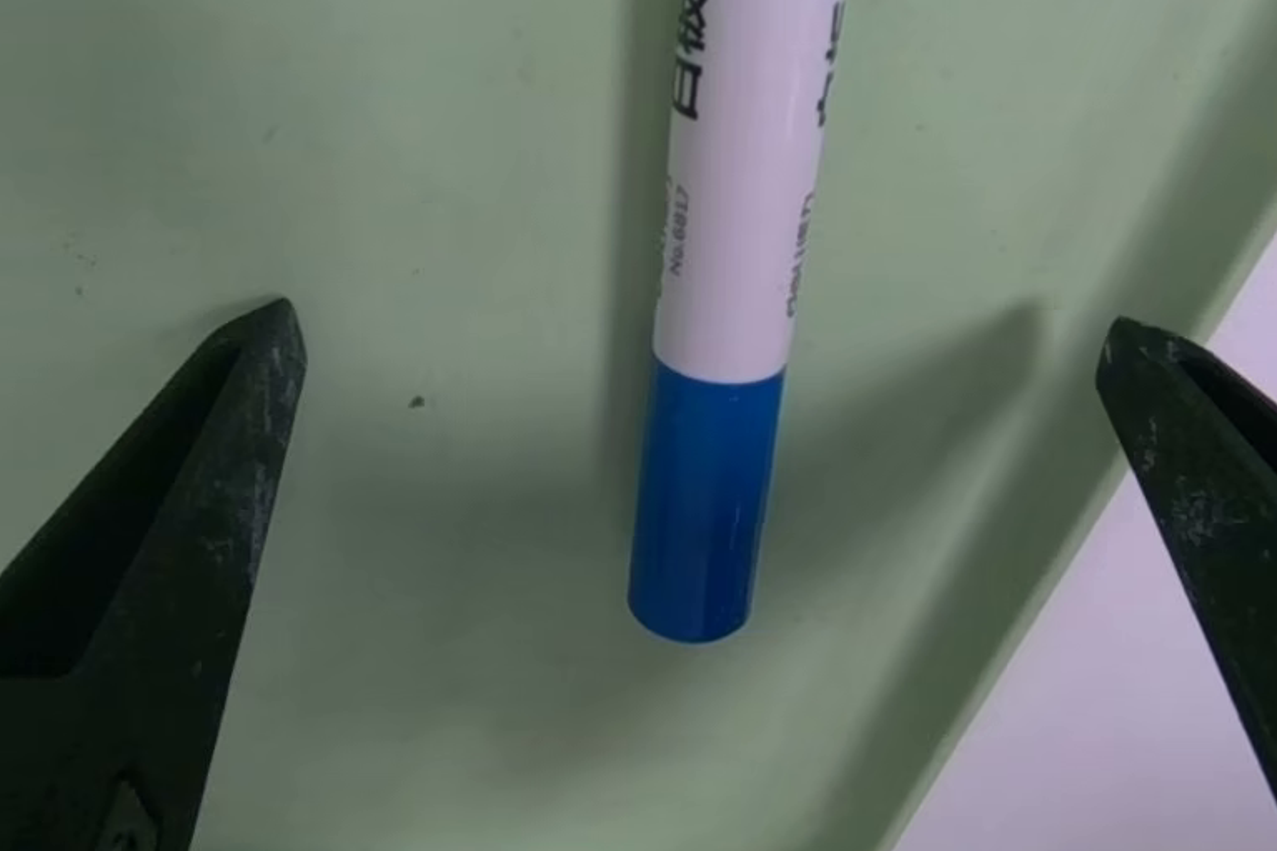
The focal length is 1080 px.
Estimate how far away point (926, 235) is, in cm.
12.9
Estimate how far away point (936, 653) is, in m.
0.160
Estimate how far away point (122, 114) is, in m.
0.112
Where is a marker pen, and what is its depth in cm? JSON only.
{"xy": [745, 109], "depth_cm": 10.4}
